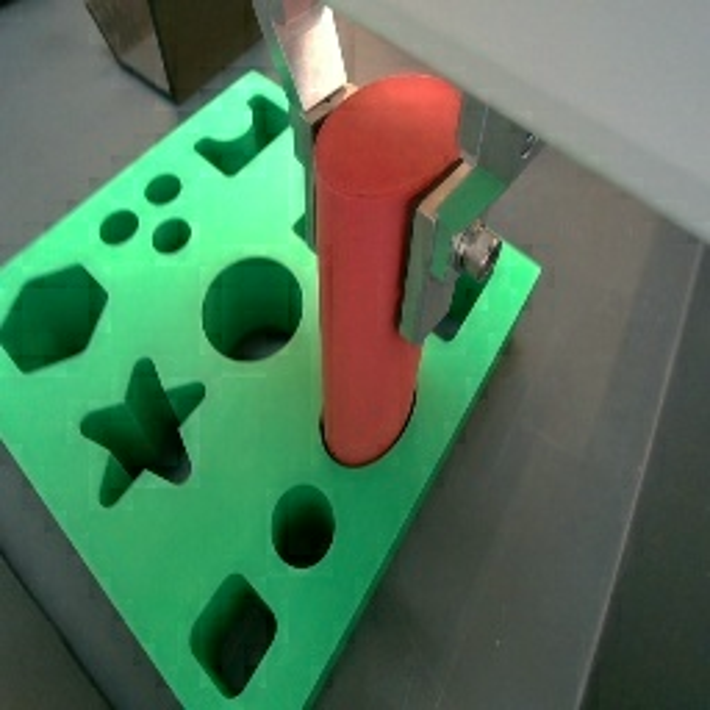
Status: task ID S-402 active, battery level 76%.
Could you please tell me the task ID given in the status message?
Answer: The task ID is S-402.
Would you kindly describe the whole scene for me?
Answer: A metal gripper is holding a smooth red peg upright at an opening in a green board. The board has cut-outs in a variety of shapes, and it rests on a grey surface. Part of a dark, box-like object can be seen in the background.
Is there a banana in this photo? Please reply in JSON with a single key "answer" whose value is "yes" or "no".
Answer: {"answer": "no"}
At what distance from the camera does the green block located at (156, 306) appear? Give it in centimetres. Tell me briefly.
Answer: Depth: 22.8 centimeters.
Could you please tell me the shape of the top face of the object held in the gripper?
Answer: A rounded oval
